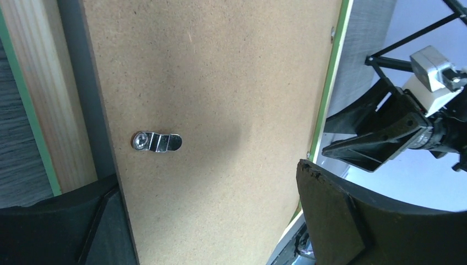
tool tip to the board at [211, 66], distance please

approximately 0.059 meters

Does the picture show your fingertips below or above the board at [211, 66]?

below

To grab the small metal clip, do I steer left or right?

left

